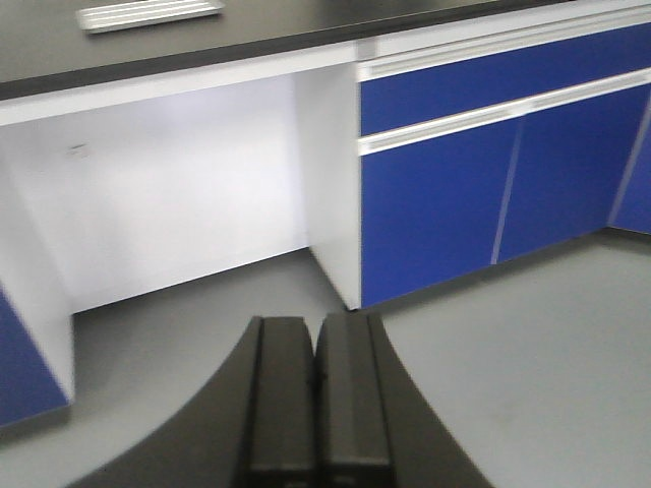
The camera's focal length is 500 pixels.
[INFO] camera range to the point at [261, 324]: 111 mm.
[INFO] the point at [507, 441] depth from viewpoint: 1027 mm.
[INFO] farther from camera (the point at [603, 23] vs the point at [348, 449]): The point at [603, 23].
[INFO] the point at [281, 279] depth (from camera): 1433 mm.
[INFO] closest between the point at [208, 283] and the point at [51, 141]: The point at [51, 141].
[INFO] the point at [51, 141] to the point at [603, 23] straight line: 1146 mm.
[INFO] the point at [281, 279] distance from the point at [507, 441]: 692 mm.
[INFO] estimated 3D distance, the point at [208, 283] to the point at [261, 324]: 1376 mm.
